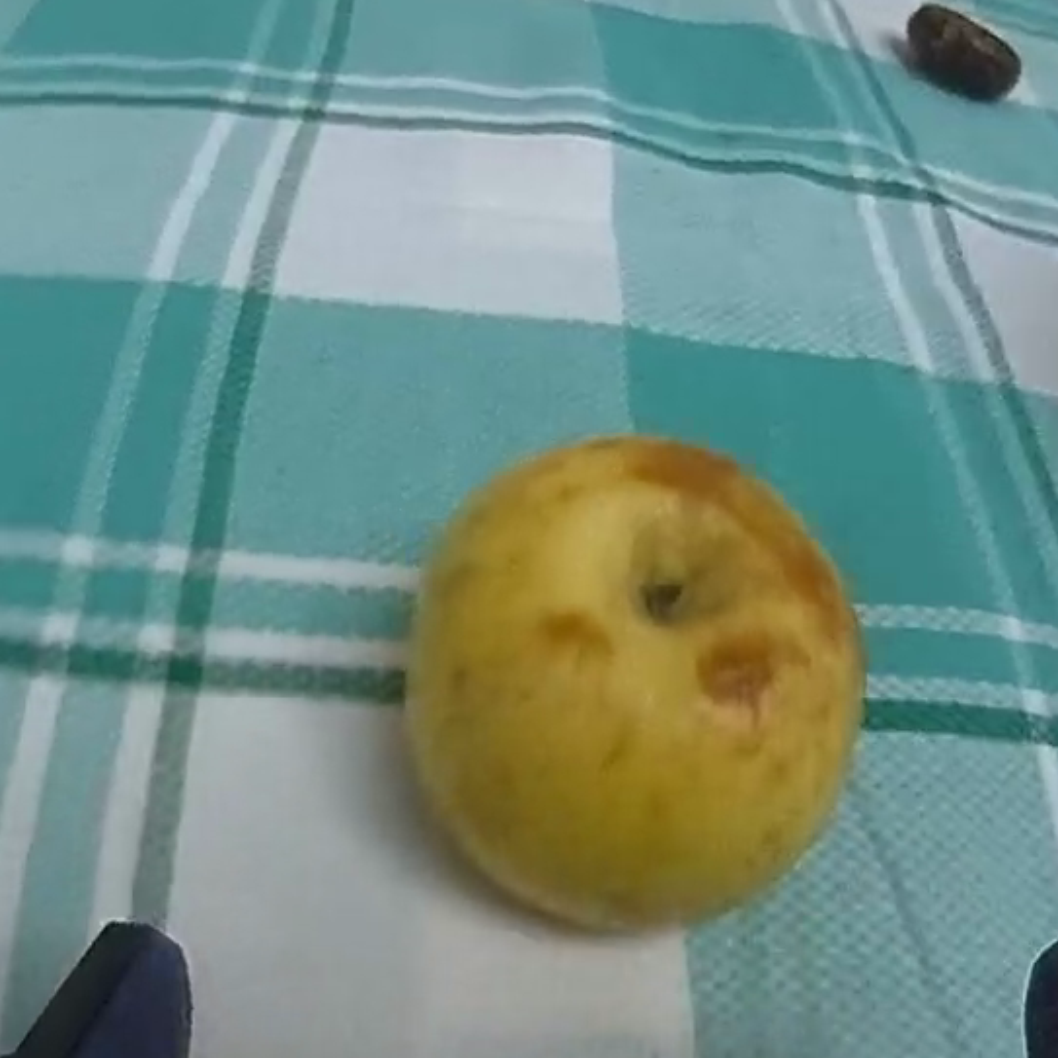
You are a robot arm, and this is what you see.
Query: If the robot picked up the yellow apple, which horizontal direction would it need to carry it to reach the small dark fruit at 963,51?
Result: right
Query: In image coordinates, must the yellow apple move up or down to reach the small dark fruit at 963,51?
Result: up
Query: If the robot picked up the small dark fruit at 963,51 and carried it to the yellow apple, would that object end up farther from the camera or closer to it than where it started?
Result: closer
